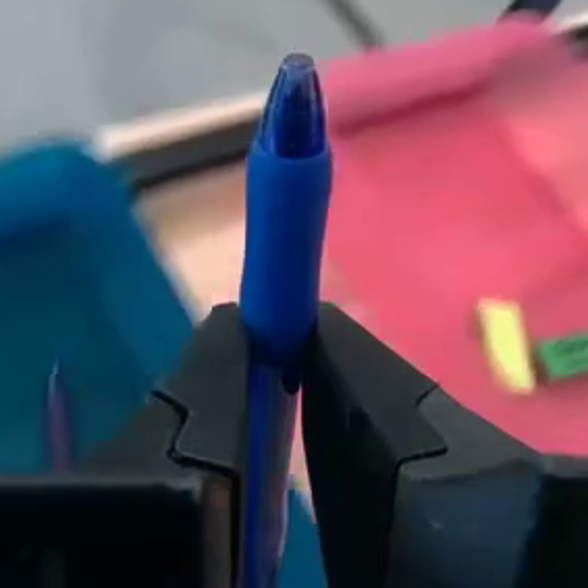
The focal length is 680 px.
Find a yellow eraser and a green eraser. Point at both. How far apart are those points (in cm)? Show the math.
Yellow eraser: pixel (505, 343), depth ≈ 34.1 cm
Green eraser: pixel (572, 354), depth ≈ 34.7 cm
Gap in the image plane ≈ 3.8 cm
Depth gap = 34.7 - 34.1 = 0.6 cm
Distance = sqrt(gap in the image plane^2 + depth gap^2) = sqrt(3.8^2 + 0.6^2) = 3.8 cm
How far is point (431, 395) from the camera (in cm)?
7.4
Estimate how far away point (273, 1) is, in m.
1.872
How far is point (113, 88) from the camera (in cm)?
158.3
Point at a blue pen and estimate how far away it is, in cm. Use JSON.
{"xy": [285, 173], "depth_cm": 8.3}
